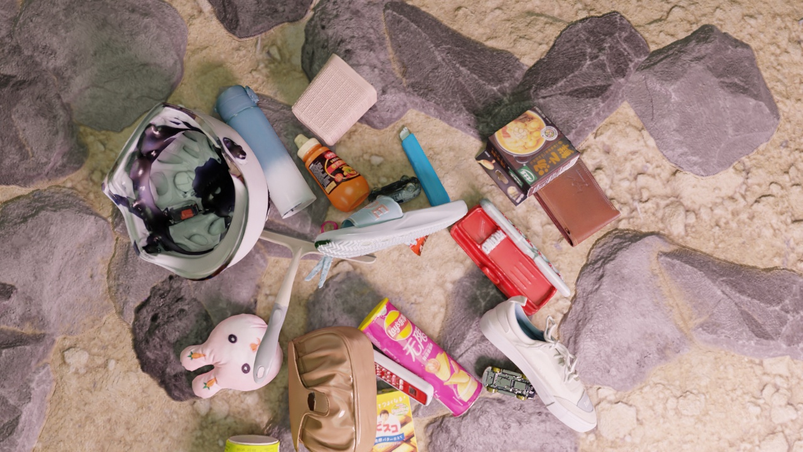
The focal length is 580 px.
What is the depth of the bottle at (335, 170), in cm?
93.1
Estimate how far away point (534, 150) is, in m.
0.917
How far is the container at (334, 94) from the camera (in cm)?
92.2
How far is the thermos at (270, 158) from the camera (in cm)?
92.0
